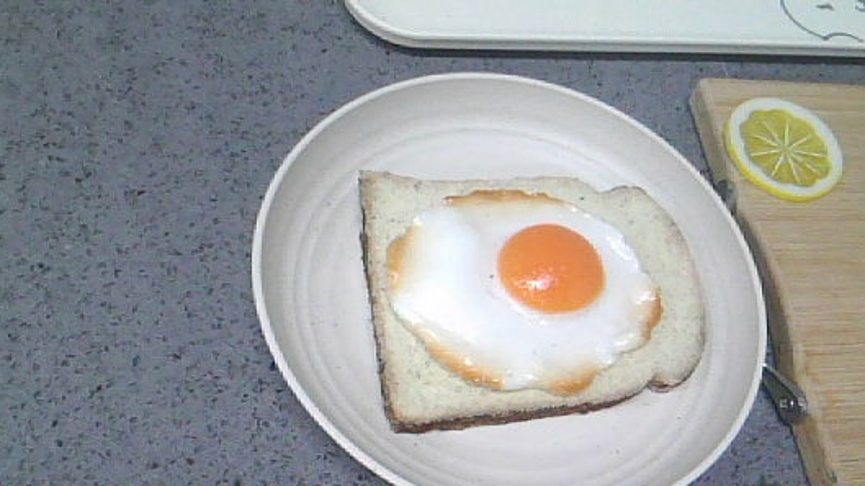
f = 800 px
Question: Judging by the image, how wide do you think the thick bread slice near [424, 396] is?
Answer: I'd say 5.3 in.

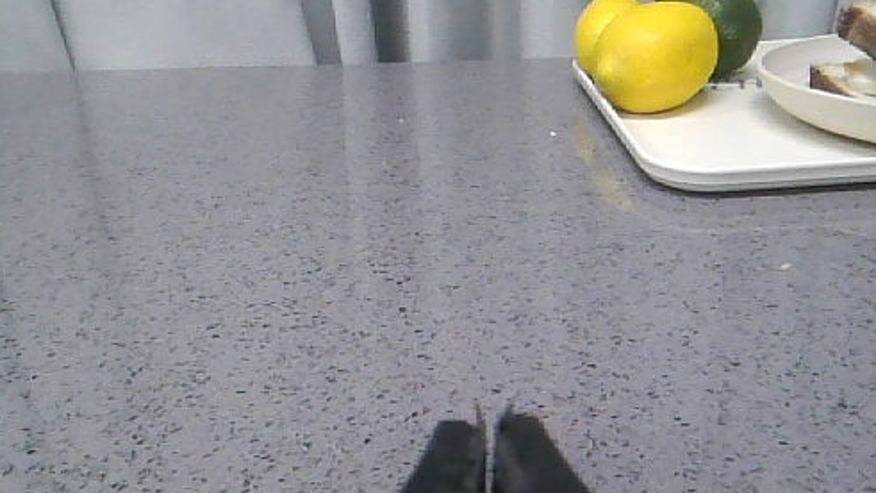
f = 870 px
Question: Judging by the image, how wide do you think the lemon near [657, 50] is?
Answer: I'd say 2.9 in.

